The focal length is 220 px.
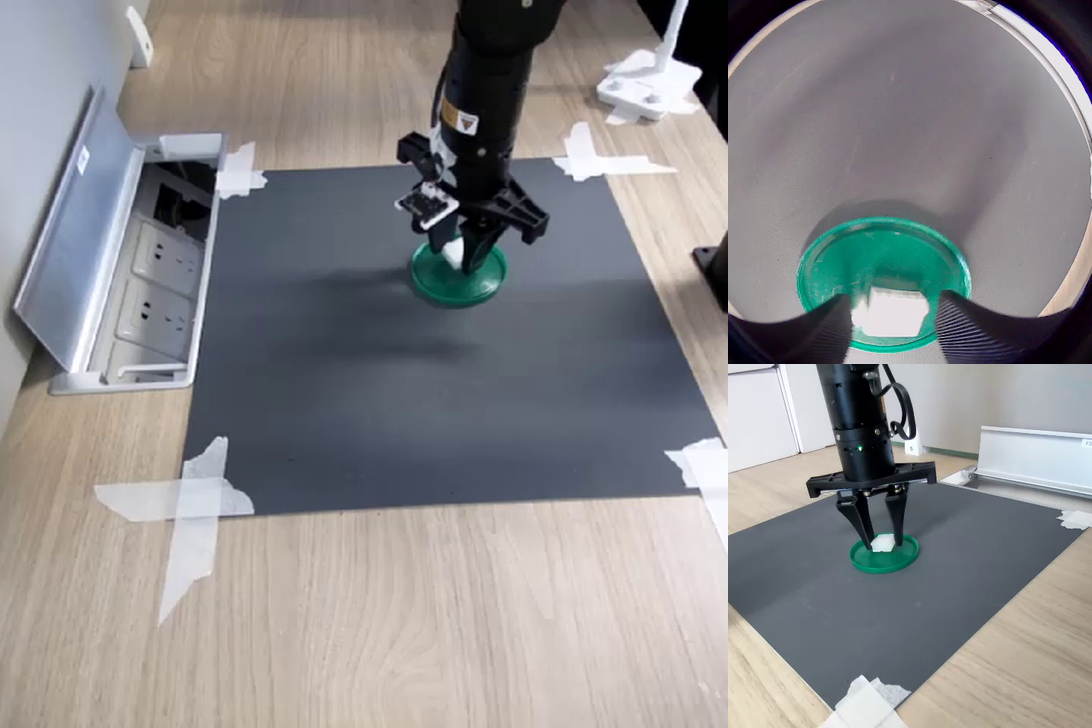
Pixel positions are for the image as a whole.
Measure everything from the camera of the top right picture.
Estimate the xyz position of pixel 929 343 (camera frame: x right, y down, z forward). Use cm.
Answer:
(1.3, 9.3, 8.5)

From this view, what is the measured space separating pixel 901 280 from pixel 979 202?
51 mm

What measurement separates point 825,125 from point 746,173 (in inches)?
2.12

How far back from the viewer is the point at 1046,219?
0.104m

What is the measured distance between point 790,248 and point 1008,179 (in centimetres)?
11.3

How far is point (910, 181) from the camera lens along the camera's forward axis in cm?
9.0

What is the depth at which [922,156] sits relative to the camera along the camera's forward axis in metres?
0.091

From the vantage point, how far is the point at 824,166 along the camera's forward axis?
0.085m

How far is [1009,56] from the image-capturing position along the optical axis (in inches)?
4.06

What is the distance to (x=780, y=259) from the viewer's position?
80mm

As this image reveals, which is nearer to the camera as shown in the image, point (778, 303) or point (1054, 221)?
point (778, 303)

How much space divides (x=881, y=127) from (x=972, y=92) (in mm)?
50

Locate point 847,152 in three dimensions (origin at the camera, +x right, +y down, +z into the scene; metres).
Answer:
(-0.026, -0.013, 0.087)

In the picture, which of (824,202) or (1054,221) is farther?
(1054,221)

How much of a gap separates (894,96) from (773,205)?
0.249 feet

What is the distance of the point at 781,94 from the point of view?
0.265 ft

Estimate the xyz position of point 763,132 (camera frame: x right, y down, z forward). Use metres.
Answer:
(-0.074, -0.026, 0.079)

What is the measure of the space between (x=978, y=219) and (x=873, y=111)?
0.225 ft

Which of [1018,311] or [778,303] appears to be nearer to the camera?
[778,303]

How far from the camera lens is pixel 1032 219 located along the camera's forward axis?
101 millimetres

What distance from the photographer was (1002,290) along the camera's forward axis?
9.8 cm
